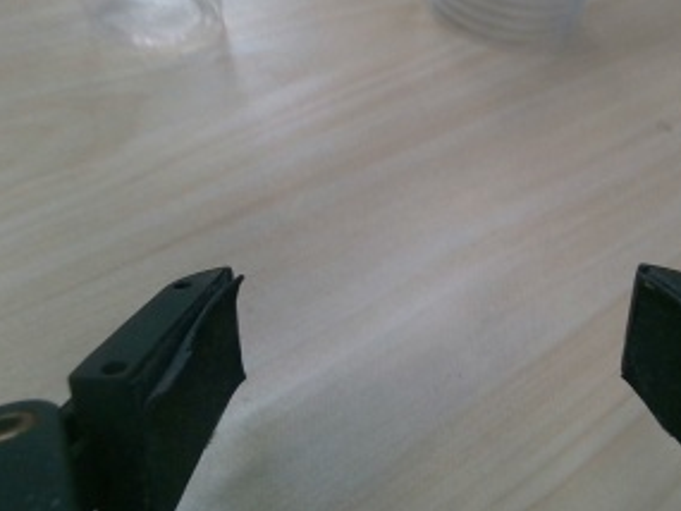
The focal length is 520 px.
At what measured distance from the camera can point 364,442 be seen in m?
0.126

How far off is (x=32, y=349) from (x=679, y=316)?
14.3cm

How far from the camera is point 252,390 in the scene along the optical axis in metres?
0.132

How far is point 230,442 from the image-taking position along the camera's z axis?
4.92 inches

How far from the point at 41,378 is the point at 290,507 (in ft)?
0.224

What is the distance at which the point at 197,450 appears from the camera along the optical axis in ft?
0.269

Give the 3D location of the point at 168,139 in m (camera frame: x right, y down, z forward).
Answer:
(-0.056, -0.038, 0.177)

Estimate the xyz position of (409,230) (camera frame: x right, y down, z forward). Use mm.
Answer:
(22, -8, 162)

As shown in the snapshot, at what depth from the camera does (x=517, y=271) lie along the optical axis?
0.512 feet

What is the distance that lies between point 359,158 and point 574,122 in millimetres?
88

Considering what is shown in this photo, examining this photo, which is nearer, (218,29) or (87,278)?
(87,278)

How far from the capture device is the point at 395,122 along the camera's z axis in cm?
18.8

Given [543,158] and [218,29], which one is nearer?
[543,158]

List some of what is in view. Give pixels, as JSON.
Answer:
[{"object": "clear cup", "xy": [156, 5]}]

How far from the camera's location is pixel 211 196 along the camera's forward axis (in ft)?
0.540

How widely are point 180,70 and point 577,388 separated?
6.75 inches

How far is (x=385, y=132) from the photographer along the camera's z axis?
0.185 m

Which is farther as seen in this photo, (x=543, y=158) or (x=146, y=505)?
(x=543, y=158)
